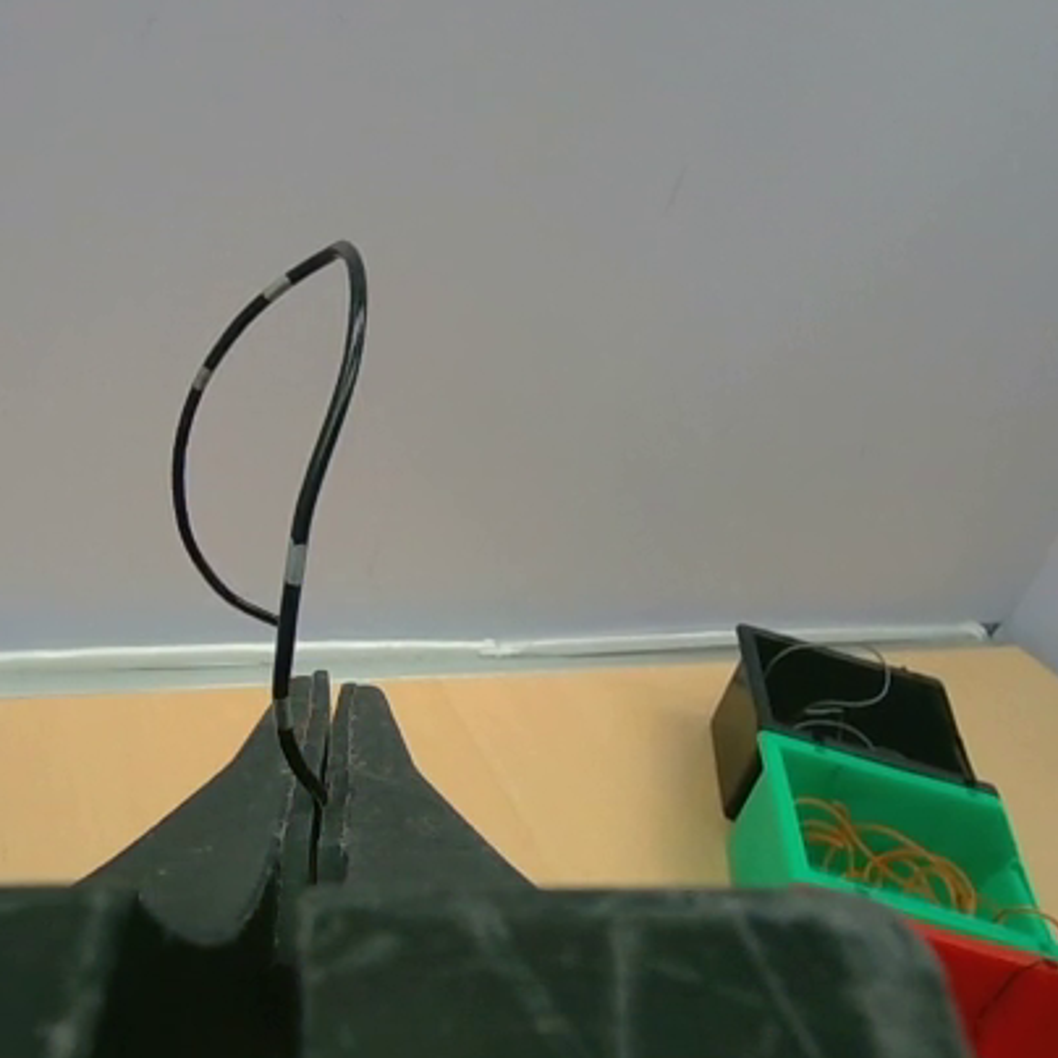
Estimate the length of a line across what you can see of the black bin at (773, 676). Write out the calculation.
Actual span ≈ 16.0 cm
Opposite edges: (710, 724), (950, 700)
Span in the image = sqrt((950 - 710)^2 + (724 - 700)^2) = 241 px
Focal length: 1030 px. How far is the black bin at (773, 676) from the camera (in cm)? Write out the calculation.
Distance from the camera = focal length * actual span / span in the image = 1030 * 16.0 / 241 = 68.4 cm
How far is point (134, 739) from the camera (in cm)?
58.5
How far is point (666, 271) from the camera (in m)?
0.628
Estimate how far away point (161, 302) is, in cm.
53.7
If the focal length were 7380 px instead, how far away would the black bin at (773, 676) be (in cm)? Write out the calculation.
Distance from the camera = focal length * actual span / span in the image = 7380 * 16.0 / 241 = 490.0 cm
